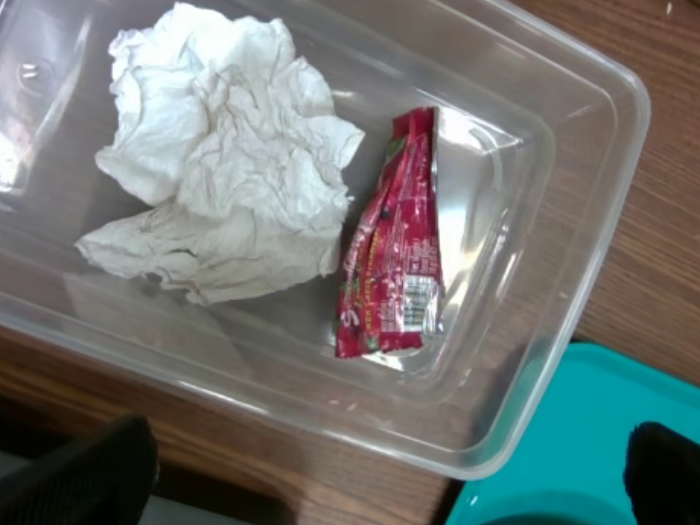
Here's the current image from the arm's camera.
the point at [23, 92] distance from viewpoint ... 28.3 cm.
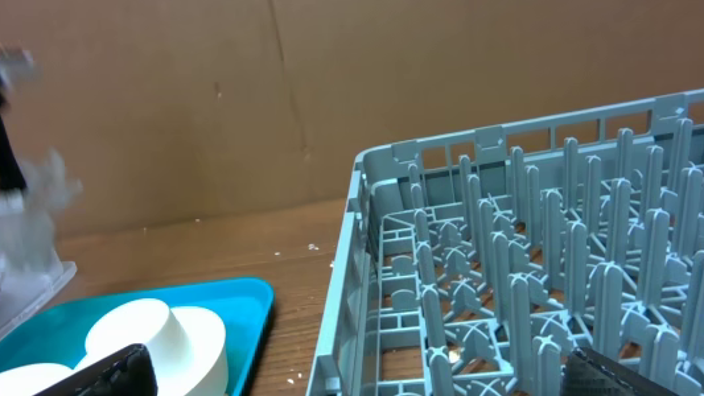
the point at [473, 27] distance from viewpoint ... 53.3 cm.
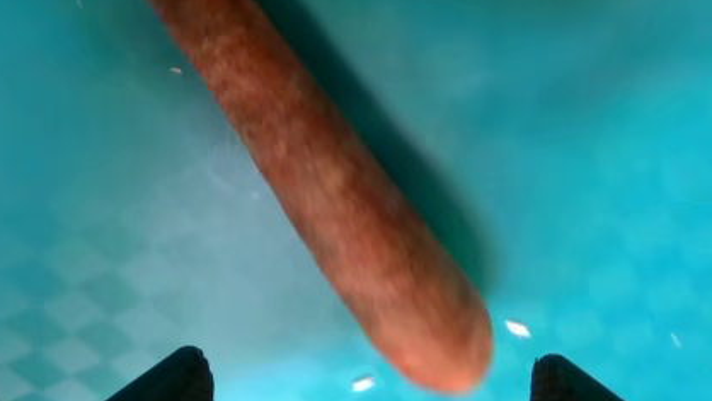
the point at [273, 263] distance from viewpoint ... 13.8 cm.
